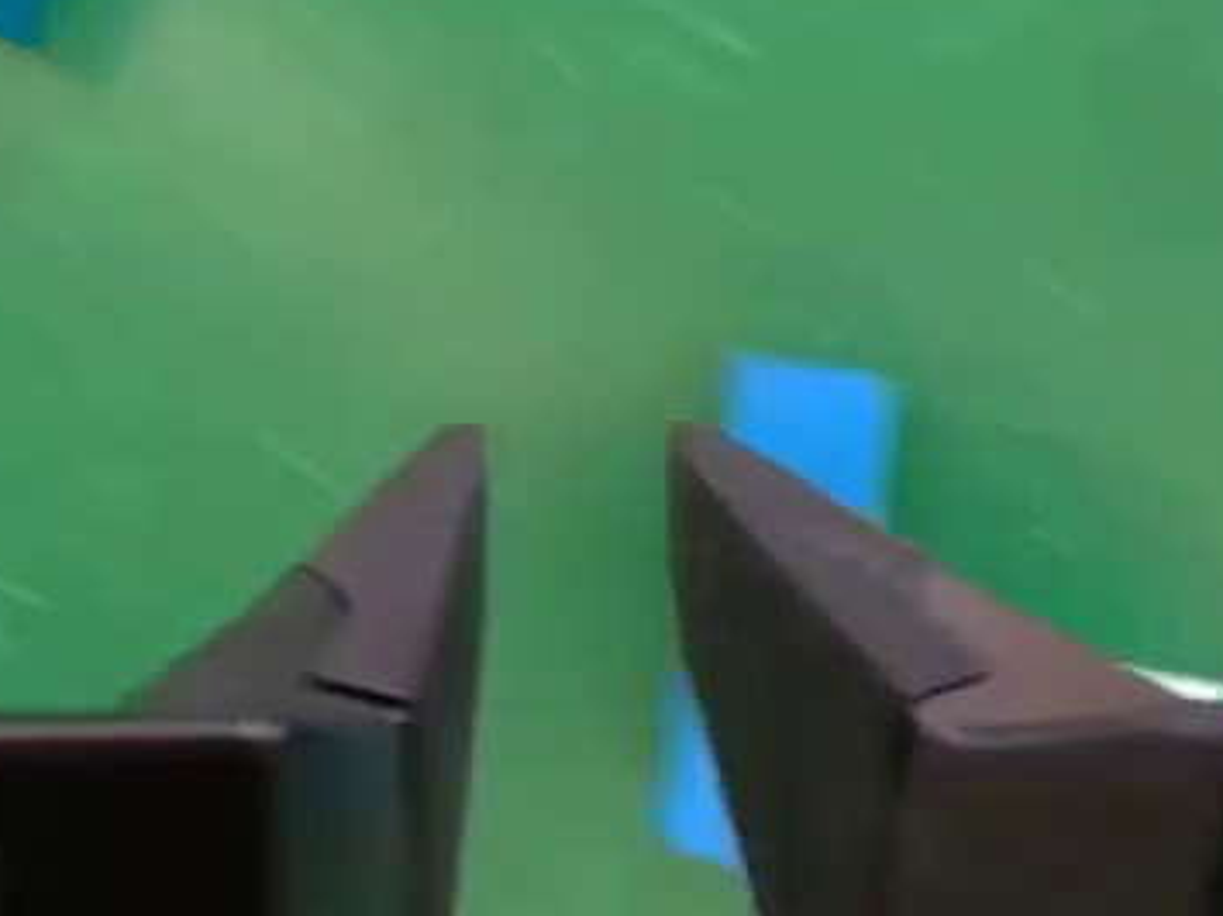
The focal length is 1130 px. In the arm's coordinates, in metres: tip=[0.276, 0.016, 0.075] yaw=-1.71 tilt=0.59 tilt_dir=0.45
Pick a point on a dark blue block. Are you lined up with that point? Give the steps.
Dark blue block: at (794, 428)
Going straight down, the gripper lands at: (727, 460)
Gap right in the picture ≈ 0.011 m
Gap up in the picture ≈ 0.006 m
Picture right, in the arm's axes = (cos(yaw), sin(yaw)) = (cos(-1.71), sin(-1.71)) = (-0.139, -0.990)
Picture up, in the arm's axes = (-sin(yaw), cos(yaw)) = (0.990, -0.139)
Move = gap right × picture right + gap up × picture up = 0.011 × (-0.139, -0.990) + 0.006 × (0.990, -0.139) = (0.004, -0.012) m
New position = tip + move = (0.276, 0.016) + (0.004, -0.012) = (0.280, 0.004) m
Distance to move = √(0.004² + (-0.012)²) = 0.013 m
Lined up (within 0.02 m)? 0.013 < 0.02, so yes
